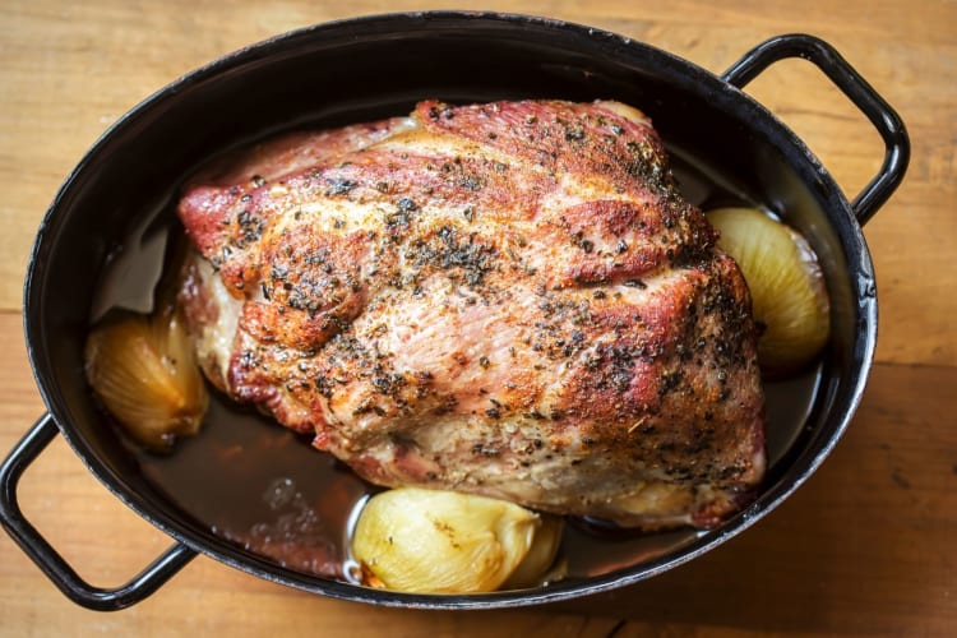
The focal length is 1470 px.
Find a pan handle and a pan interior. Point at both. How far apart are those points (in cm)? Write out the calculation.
Pan handle: at (849, 89), depth ≈ 54.5 cm
Pan interior: at (370, 91), depth ≈ 59.4 cm
Gap across the image ≈ 18.1 cm
Depth gap = 59.4 - 54.5 = 4.9 cm
Total distance = √(gap across the image² + depth gap²) = √(18.1² + 4.9²) = 18.8 cm
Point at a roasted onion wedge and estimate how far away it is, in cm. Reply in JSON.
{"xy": [452, 541], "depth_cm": 54.4}
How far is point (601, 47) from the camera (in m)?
0.551
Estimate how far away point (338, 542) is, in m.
0.584
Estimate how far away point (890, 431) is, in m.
0.607
